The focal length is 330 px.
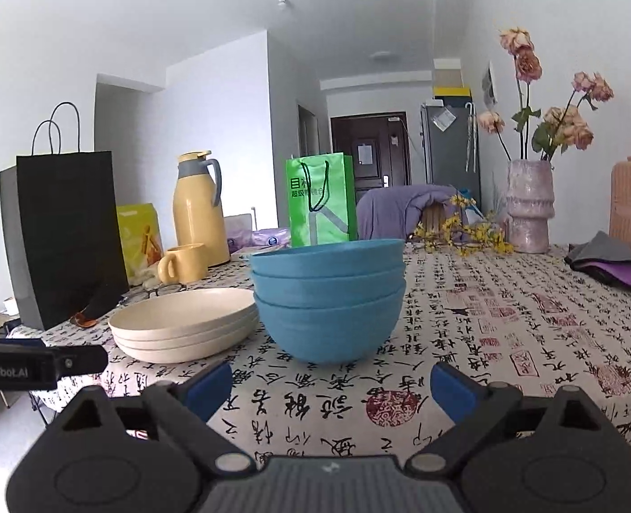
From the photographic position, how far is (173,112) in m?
3.459

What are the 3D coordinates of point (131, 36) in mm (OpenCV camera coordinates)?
(-1875, -2271, 2425)

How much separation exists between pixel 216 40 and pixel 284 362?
382.4 cm

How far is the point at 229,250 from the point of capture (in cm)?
103.2

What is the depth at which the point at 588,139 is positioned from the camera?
0.539 m

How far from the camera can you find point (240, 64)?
3123mm

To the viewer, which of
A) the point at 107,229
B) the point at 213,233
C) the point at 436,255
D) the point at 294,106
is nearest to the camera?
the point at 107,229

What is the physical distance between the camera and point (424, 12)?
8.388 ft

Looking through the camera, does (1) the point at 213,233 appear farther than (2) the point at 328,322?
Yes

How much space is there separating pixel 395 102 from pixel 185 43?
3345mm

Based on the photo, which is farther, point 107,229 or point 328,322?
point 107,229

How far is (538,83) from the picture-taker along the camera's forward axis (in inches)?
49.10

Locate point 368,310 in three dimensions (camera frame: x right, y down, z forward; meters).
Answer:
(0.044, 0.045, 0.271)

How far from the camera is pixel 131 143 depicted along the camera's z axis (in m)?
3.710

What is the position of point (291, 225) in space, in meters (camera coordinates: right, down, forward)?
(-0.070, -0.091, 0.975)

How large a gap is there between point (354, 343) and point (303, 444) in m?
0.099

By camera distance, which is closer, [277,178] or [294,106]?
[277,178]

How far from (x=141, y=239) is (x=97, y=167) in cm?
26.4

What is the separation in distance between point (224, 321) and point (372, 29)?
3.836 metres

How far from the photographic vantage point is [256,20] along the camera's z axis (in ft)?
8.867

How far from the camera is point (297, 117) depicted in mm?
3921

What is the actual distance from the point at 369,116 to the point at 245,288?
16.874 feet

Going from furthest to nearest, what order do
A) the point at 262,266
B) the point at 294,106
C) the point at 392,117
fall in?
the point at 392,117 → the point at 294,106 → the point at 262,266
